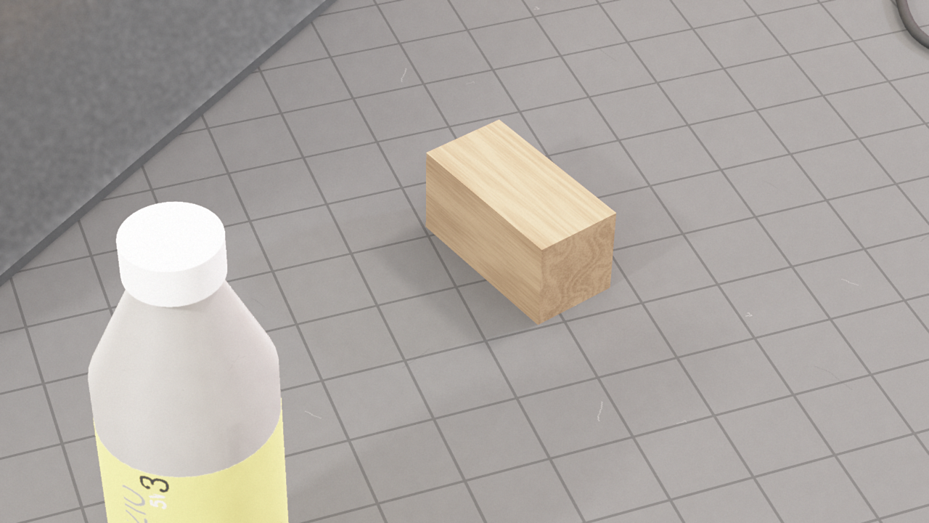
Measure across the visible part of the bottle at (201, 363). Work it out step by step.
True size ≈ 5.5 cm
Edges: (89, 370), (278, 359)
Size in pixels = sqrt((278 - 89)^2 + (370 - 359)^2) = 189 px
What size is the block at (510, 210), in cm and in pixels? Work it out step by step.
True size ≈ 8.6 cm
Edges: (438, 147), (601, 290)
Size in pixels = sqrt((601 - 438)^2 + (290 - 147)^2) = 217 px
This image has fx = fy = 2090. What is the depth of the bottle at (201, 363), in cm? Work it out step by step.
Depth = focal length * true size / size in pixels = 2090 * 5.5 / 189 = 60.8 cm
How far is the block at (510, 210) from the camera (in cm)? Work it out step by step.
Depth = focal length * true size / size in pixels = 2090 * 8.6 / 217 = 82.8 cm
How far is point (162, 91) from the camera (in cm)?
84.7
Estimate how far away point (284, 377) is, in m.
0.783
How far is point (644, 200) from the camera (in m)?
0.865
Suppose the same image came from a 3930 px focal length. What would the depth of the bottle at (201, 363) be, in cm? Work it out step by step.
Depth = focal length * true size / size in pixels = 3930 * 5.5 / 189 = 114.4 cm
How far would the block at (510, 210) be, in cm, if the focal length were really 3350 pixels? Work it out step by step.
Depth = focal length * true size / size in pixels = 3350 * 8.6 / 217 = 132.8 cm
